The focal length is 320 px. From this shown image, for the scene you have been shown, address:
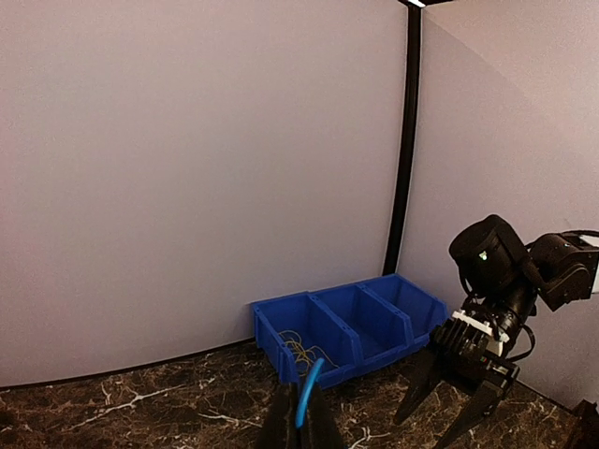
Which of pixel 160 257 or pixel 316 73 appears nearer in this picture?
pixel 160 257

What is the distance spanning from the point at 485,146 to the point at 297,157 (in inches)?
19.07

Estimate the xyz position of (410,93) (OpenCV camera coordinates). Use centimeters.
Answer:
(35.1, -39.3, 85.2)

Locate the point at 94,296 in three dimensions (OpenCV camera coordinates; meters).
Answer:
(-0.399, 0.141, 0.553)

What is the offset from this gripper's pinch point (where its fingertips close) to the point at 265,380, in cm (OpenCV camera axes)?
(-5.9, 27.7, 54.2)

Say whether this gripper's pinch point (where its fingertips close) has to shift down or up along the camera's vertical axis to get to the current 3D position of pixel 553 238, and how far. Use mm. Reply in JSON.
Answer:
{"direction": "up", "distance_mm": 39}

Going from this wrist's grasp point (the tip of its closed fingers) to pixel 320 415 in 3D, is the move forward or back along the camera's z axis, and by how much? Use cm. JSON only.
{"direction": "back", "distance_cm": 2.1}

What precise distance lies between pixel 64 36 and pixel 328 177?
66.0 cm

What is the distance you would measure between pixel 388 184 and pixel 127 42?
2.531ft

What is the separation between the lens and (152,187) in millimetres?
569

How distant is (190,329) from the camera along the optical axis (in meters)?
0.694

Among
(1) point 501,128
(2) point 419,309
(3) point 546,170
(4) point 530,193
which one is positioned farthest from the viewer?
(2) point 419,309

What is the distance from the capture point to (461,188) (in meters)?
0.783

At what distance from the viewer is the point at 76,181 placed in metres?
0.484

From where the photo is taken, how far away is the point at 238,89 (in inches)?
23.76

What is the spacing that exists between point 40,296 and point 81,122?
348mm

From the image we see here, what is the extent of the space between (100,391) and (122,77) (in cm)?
61.9

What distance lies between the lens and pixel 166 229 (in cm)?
60.6

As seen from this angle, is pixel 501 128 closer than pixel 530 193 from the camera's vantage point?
No

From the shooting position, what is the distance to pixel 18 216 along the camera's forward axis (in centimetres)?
43.4

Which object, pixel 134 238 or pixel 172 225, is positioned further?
pixel 172 225

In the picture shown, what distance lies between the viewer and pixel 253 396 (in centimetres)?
58.5

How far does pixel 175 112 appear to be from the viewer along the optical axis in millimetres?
552

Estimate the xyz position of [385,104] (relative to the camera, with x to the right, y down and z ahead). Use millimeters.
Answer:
(260, -339, 828)

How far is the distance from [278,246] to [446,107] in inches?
23.56

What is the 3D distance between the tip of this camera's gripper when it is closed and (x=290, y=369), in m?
0.513

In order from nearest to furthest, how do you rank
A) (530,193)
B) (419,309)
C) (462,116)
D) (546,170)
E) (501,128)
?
(546,170)
(530,193)
(501,128)
(462,116)
(419,309)
